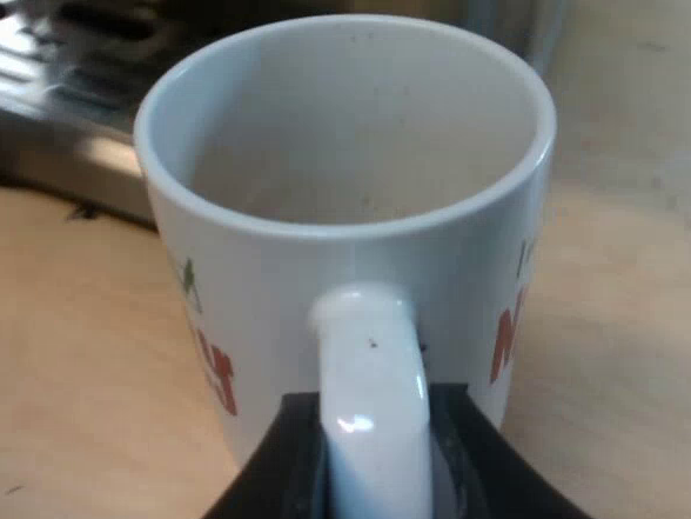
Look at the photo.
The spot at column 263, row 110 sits 17 cm from the camera.
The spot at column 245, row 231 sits 12 cm from the camera.
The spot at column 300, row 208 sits 19 cm from the camera.
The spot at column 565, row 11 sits 50 cm from the camera.
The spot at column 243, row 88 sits 17 cm from the camera.
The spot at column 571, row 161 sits 42 cm from the camera.
